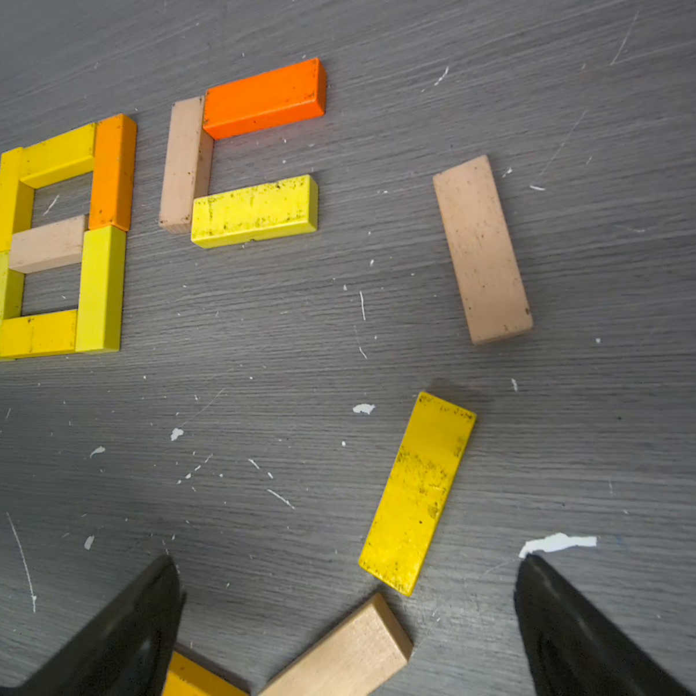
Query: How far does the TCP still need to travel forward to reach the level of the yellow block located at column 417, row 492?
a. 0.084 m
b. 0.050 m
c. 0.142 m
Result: a
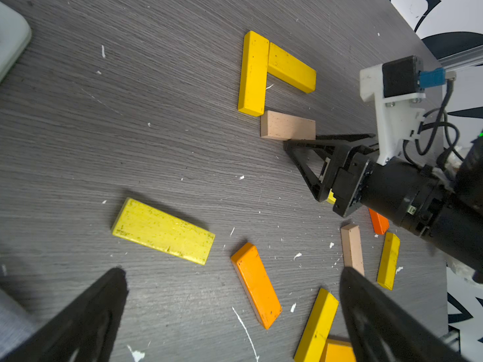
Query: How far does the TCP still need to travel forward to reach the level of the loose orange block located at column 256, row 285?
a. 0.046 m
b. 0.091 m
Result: b
